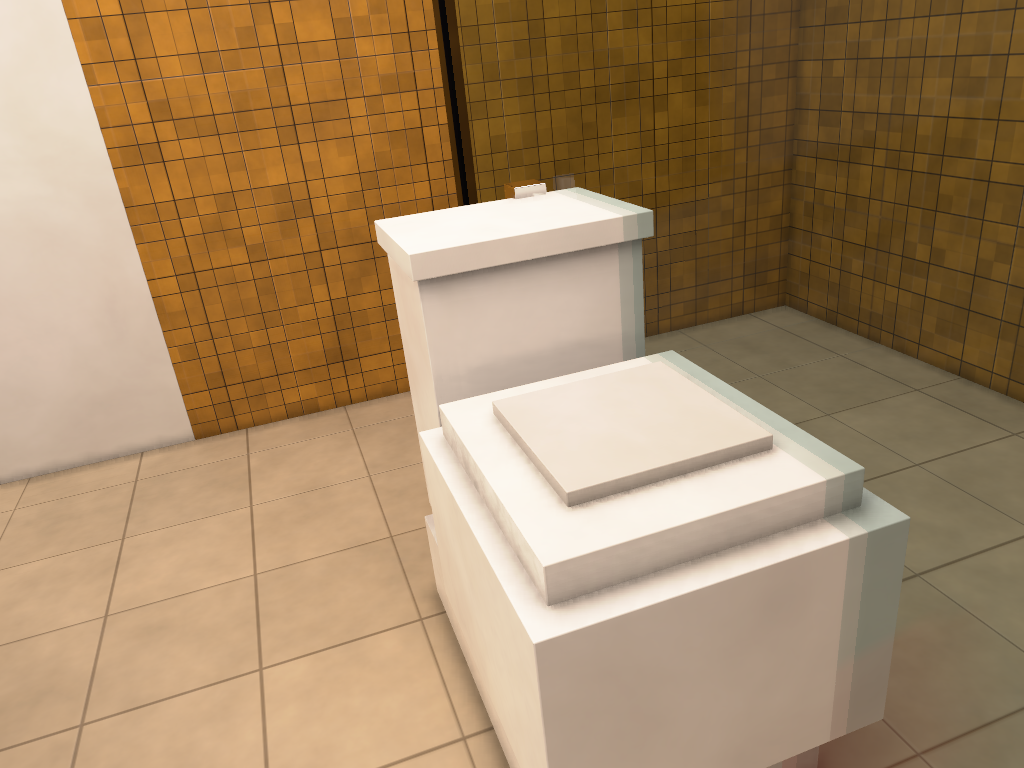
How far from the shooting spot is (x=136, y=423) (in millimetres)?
2209

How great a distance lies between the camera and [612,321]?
3.980 feet

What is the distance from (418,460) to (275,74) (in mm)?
1093

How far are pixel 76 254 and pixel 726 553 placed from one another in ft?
6.245

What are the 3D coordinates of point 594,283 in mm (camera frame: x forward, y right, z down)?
(1178, 128, -156)

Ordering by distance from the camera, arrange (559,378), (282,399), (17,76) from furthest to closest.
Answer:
1. (282,399)
2. (17,76)
3. (559,378)

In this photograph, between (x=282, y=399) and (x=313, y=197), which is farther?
(x=282, y=399)

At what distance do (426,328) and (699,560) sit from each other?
527mm

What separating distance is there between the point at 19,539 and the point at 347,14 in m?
1.578

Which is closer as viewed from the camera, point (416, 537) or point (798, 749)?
point (798, 749)

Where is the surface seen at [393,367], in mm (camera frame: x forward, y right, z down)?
(2412, -377, -53)

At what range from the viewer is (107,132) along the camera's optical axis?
75.91 inches

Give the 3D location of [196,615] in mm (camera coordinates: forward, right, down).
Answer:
(1536, -640, 470)

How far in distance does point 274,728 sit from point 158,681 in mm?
281

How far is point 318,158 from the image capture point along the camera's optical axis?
6.944 ft

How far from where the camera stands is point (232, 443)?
88.20 inches

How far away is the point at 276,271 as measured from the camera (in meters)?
2.188

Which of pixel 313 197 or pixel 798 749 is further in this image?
pixel 313 197

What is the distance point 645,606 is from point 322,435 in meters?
1.646

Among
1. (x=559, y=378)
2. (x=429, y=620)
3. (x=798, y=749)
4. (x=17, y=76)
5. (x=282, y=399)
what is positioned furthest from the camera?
(x=282, y=399)

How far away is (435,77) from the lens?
214.3 centimetres

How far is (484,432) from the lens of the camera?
992 mm

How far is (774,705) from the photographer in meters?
0.858
